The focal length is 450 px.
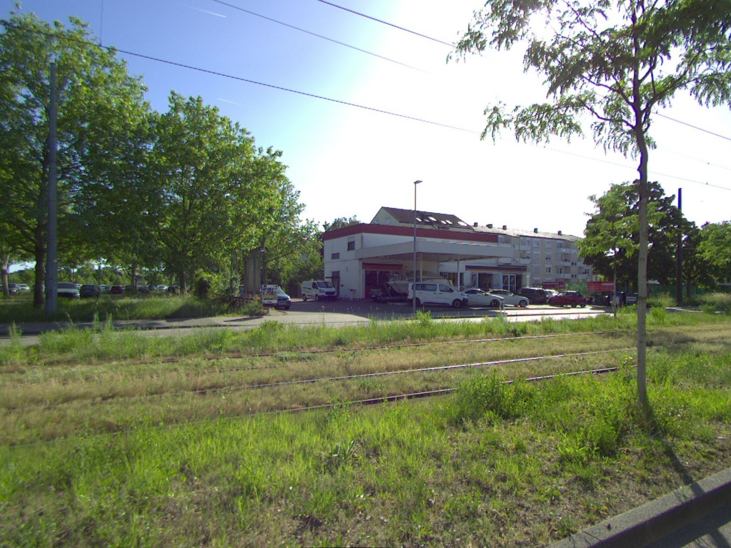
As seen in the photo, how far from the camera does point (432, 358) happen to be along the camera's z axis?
28.5 ft

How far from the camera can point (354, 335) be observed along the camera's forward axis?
12.1m

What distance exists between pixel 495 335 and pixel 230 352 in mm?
7460

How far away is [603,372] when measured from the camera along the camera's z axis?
23.1 ft

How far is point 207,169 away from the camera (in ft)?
88.7

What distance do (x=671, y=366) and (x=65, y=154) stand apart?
28.1 meters

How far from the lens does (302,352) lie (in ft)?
30.2

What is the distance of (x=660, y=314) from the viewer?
20256mm

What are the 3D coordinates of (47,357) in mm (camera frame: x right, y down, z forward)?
(-5810, 1477, 8046)

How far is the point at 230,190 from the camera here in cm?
3549

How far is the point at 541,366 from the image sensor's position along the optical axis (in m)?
7.09

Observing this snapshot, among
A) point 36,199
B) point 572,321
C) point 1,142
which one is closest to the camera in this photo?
point 572,321

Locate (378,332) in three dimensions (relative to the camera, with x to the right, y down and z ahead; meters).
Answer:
(0.34, 1.55, 12.45)

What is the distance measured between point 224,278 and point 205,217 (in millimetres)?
8332

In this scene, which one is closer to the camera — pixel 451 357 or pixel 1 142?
pixel 451 357

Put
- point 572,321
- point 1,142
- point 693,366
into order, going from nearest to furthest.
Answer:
point 693,366, point 572,321, point 1,142

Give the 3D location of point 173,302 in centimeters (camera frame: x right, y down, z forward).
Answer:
(-1000, 144, 2306)

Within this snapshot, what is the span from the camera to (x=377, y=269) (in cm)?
4481

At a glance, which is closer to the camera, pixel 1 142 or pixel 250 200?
pixel 1 142

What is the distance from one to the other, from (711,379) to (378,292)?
33.7 meters

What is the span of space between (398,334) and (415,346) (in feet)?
9.65

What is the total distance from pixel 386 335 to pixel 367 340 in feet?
4.84

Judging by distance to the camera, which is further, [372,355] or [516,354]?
[516,354]
